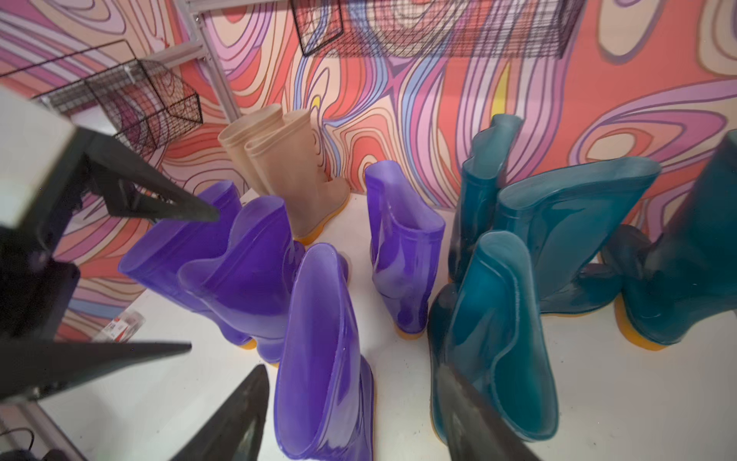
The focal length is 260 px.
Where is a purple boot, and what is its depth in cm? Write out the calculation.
Position in the image: (244, 282)
Edges: (225, 319), (295, 241)
Size in pixels = √((295 - 225)² + (319 - 241)²) = 105 px
True size ≈ 13.8 cm
Depth = focal length × true size / size in pixels = 260 × 13.8 / 105 = 34.2 cm
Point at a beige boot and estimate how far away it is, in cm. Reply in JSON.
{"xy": [282, 154], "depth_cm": 51.0}
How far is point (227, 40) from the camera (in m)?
0.68
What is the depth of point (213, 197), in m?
0.37
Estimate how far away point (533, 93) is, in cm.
48.4
